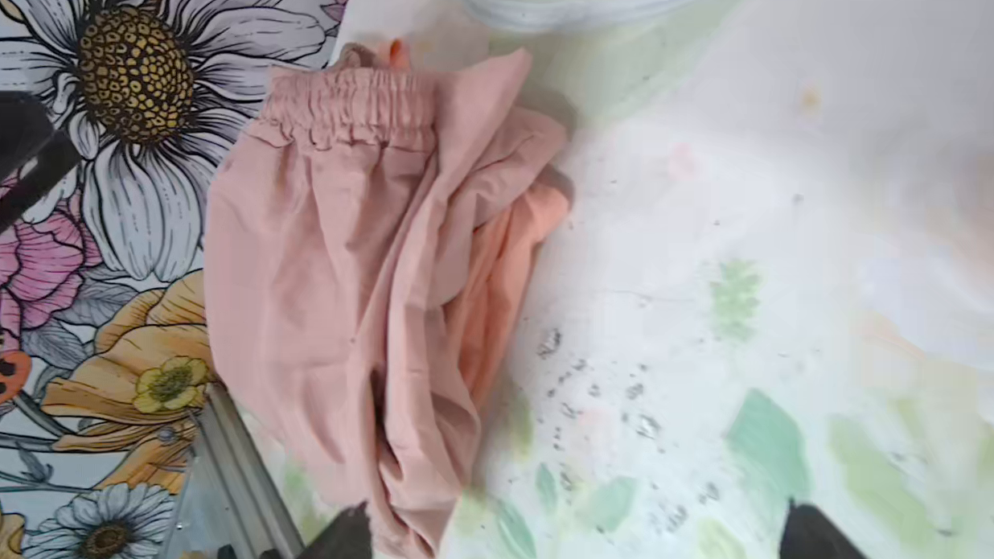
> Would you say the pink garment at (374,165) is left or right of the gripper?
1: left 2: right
1
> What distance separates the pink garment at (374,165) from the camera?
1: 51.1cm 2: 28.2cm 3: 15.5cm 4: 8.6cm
2
